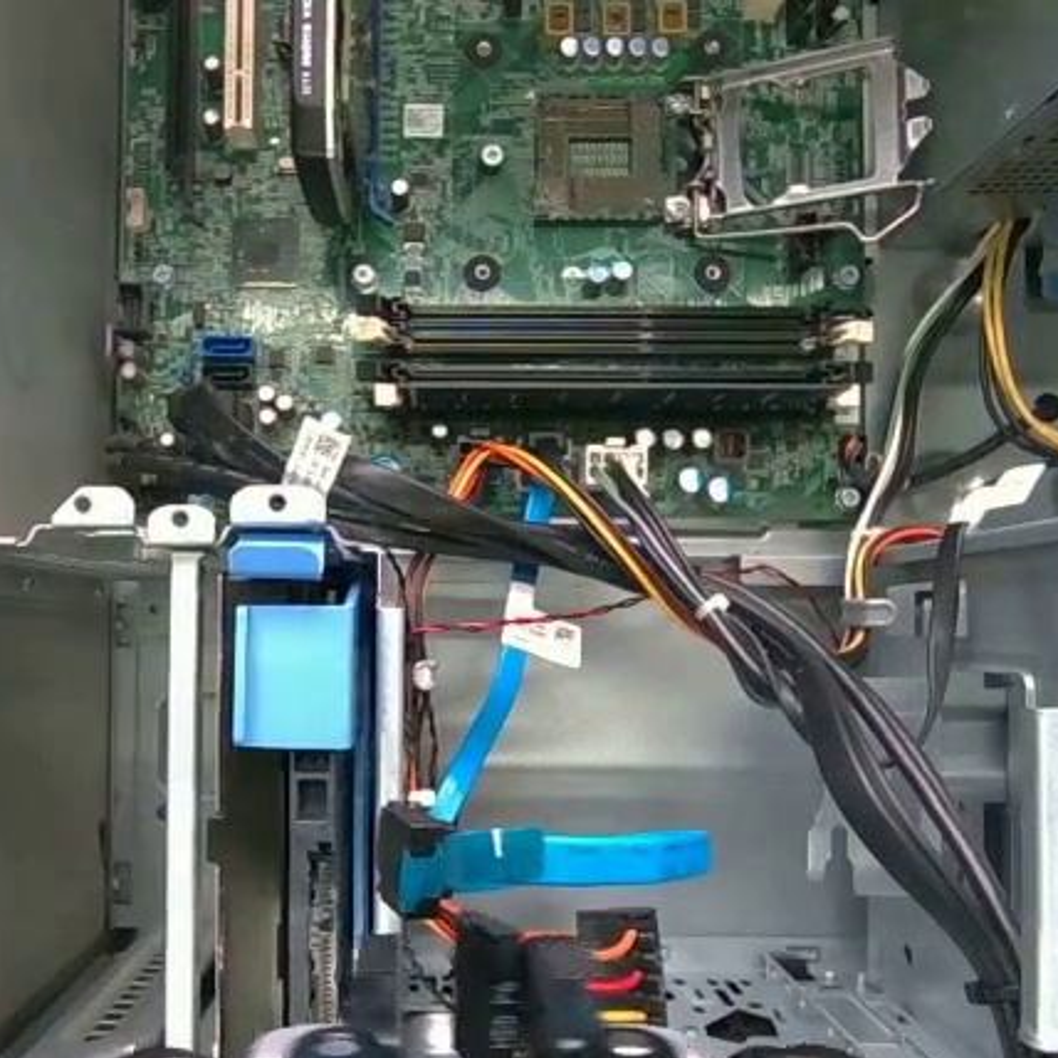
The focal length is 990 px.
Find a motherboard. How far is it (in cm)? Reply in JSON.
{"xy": [406, 228], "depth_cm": 32.5}
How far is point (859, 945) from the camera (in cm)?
33.2
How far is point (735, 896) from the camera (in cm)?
33.5
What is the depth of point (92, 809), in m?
0.32
